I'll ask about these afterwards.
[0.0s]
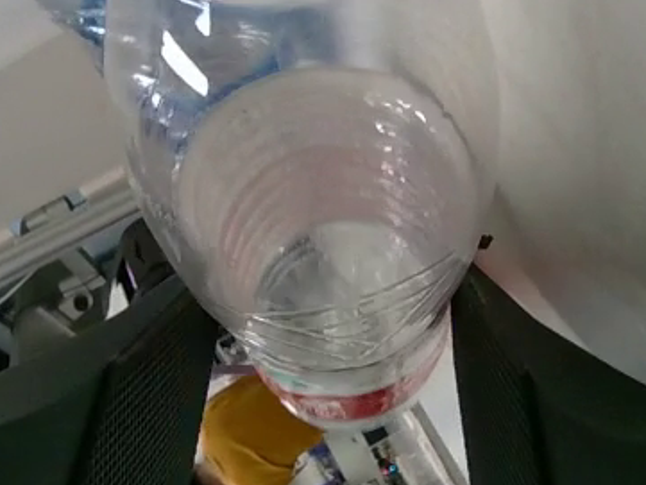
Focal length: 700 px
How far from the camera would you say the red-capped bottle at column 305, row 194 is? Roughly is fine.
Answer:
Maybe 11 cm.
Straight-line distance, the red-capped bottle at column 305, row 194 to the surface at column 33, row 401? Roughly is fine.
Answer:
Somewhere around 5 cm.
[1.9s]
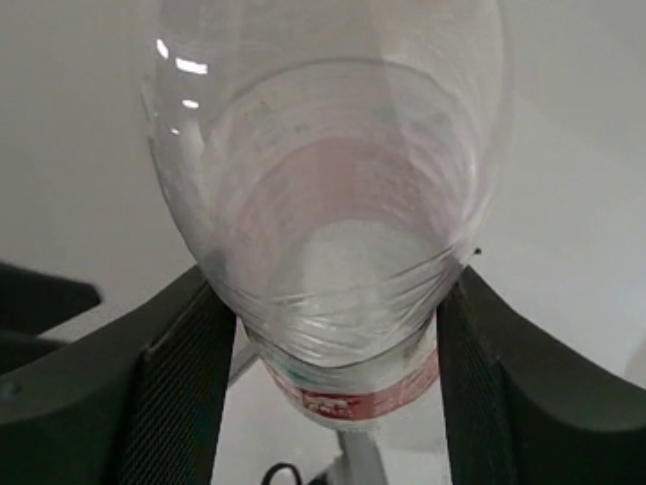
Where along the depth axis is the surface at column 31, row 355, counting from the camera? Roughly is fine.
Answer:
Approximately 35 cm.
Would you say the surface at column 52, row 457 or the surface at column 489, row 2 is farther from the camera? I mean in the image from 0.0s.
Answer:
The surface at column 489, row 2 lies farther out.
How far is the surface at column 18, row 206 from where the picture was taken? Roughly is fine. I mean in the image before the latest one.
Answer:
The camera is 93 cm from the surface at column 18, row 206.
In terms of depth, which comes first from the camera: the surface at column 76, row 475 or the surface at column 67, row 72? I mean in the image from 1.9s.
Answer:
That's the surface at column 76, row 475.
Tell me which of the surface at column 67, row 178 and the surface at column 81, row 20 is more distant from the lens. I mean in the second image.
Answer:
The surface at column 67, row 178 lies farther out.
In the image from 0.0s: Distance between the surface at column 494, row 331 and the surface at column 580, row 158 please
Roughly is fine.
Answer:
I'd say 3 cm.
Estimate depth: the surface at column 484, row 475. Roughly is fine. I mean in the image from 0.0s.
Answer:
Estimated at 11 cm.
